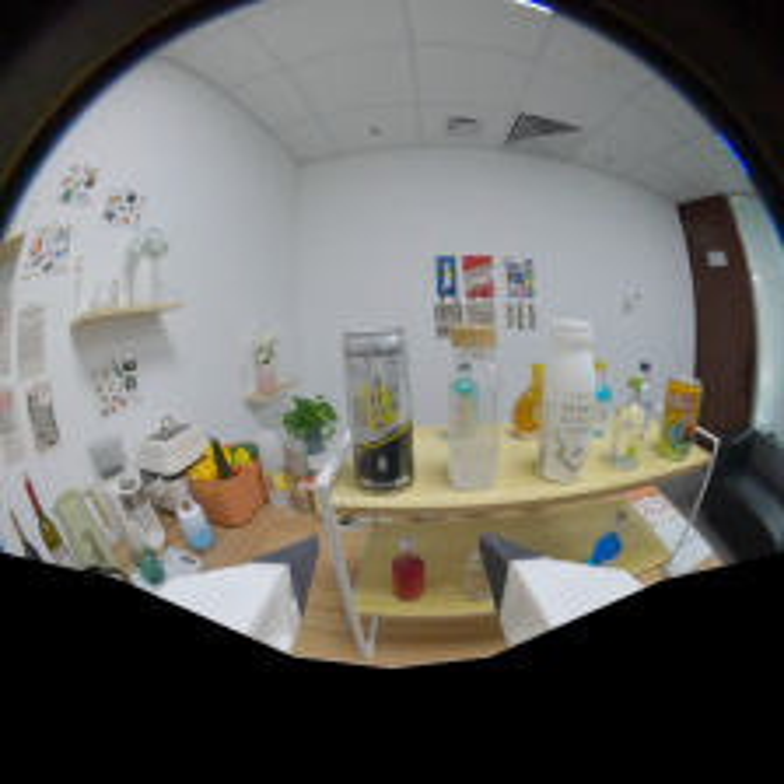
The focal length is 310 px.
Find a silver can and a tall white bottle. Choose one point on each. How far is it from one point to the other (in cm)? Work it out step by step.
Silver can: pixel (372, 362), depth ≈ 23.1 cm
Tall white bottle: pixel (568, 383), depth ≈ 22.8 cm
Gap across the image ≈ 16.4 cm
Depth gap = 23.1 - 22.8 = 0.3 cm
Straight-line distance = sqrt(gap across the image^2 + depth gap^2) = sqrt(16.4^2 + 0.3^2) = 16.4 cm
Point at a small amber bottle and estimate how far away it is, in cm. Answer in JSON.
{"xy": [526, 414], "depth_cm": 35.5}
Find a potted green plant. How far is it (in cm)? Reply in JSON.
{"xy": [313, 421], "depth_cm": 145.1}
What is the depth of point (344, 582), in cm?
27.9
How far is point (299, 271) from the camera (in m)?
1.984
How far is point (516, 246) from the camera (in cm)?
179.8
